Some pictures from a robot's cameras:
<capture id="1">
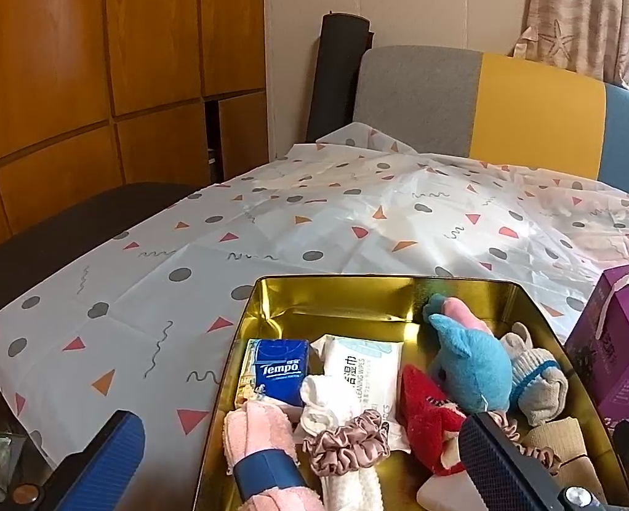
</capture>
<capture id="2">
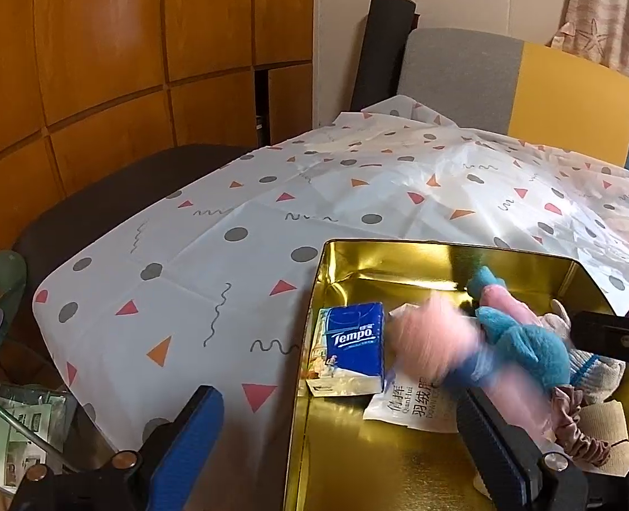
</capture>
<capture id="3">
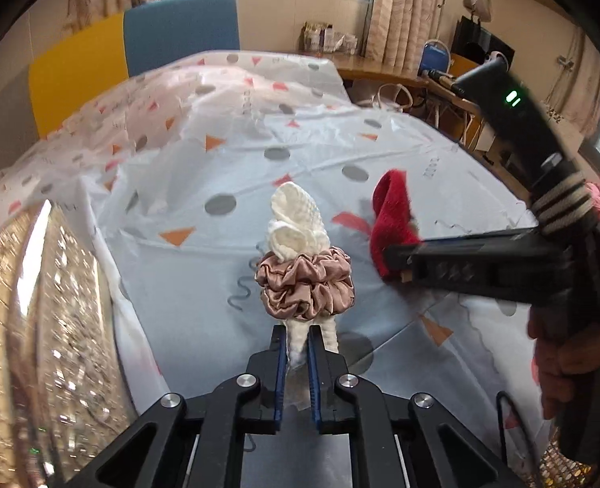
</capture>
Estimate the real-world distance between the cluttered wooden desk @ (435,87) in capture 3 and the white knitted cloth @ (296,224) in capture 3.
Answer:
About 1525 mm
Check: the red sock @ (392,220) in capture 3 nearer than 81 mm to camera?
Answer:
No
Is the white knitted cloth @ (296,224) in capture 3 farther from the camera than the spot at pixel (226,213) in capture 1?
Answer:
No
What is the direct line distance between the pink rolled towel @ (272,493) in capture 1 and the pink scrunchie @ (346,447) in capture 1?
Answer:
About 53 mm
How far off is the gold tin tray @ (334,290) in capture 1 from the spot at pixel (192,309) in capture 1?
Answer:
About 162 mm
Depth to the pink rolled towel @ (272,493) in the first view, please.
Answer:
About 178 mm
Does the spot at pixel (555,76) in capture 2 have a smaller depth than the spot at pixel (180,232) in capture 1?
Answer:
No
